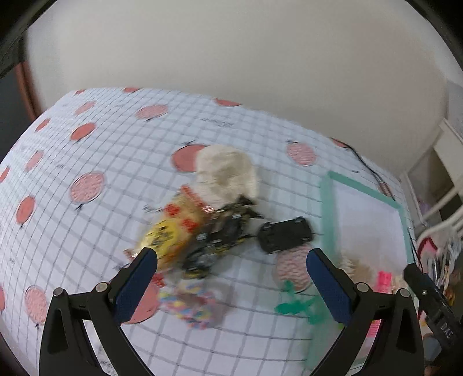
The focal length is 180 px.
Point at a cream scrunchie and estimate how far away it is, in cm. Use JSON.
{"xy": [227, 170], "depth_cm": 21.7}
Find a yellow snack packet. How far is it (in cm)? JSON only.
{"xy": [174, 228], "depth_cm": 16.7}
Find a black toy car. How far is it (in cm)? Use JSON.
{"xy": [285, 234], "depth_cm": 19.3}
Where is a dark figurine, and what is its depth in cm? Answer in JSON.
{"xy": [220, 237], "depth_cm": 17.0}
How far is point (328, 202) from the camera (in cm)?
23.2
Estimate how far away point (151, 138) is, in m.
0.28
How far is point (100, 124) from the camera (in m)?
0.29
